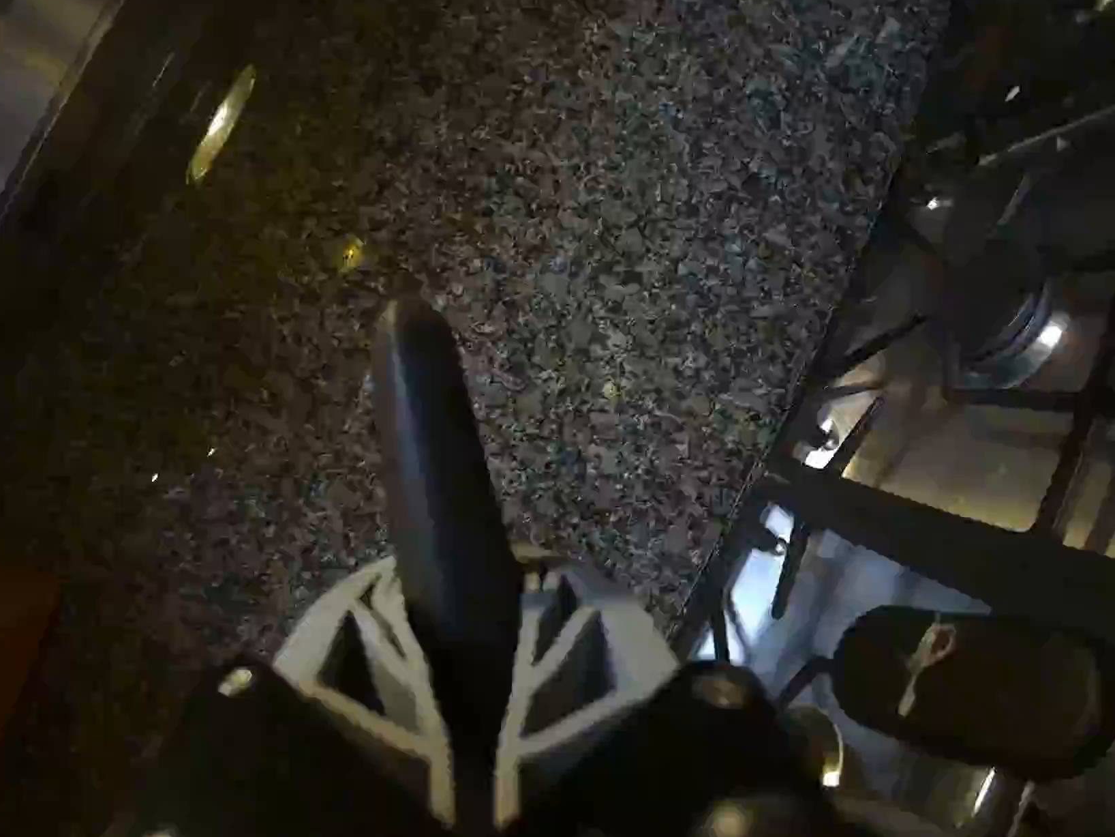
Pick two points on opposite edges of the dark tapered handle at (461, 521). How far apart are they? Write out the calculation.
Real span ≈ 1.8 cm
Opposite edges: (392, 541), (500, 511)
Apparent span = sqrt((500 - 392)^2 + (541 - 511)^2) = 112 px
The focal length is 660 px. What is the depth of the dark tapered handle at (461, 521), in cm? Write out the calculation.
Distance = focal length * real span / apparent span = 660 * 1.8 / 112 = 10.6 cm
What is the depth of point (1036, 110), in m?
0.36
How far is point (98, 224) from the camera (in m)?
0.50
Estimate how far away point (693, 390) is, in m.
0.54
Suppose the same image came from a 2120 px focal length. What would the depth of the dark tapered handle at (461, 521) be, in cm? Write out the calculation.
Distance = focal length * real span / apparent span = 2120 * 1.8 / 112 = 34.1 cm
